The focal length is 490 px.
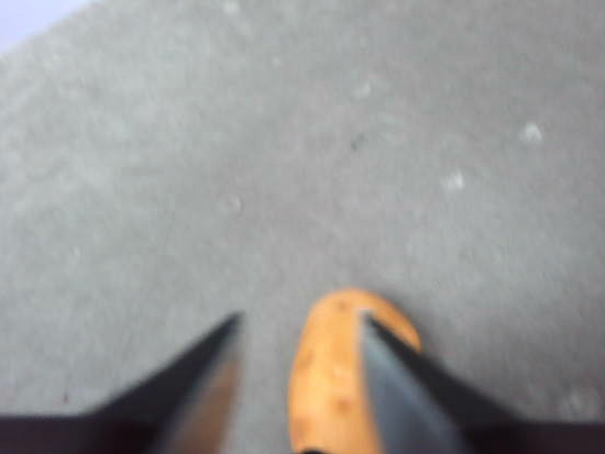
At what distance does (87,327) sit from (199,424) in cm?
23.4

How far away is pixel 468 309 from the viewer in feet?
0.893

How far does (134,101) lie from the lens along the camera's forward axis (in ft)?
1.324

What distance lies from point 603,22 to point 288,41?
25.4 cm

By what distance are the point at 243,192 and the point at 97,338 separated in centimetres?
12.7

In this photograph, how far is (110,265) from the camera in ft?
1.038

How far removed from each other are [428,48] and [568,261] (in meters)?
0.207

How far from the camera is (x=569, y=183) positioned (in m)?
0.311

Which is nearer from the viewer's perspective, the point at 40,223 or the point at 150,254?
the point at 150,254

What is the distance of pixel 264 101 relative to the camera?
386 millimetres

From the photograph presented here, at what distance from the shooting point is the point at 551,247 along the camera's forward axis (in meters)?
0.287

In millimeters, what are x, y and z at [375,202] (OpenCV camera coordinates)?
(47, -16, 320)

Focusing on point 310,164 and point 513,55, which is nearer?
point 310,164

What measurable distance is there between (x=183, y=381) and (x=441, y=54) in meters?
0.370

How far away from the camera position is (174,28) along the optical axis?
45.6 cm

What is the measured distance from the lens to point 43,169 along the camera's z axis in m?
0.372

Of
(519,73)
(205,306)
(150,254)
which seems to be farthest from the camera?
(519,73)

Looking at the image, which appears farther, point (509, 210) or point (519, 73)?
point (519, 73)

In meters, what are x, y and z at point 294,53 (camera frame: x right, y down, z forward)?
(-0.007, -0.146, 0.416)

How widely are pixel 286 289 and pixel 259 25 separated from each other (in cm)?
26.6

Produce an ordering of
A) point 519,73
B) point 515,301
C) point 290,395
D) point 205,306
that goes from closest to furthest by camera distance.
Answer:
point 290,395
point 515,301
point 205,306
point 519,73

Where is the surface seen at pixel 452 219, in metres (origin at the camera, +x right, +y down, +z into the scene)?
(0.093, -0.005, 0.306)

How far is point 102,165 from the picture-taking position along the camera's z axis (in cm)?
36.7
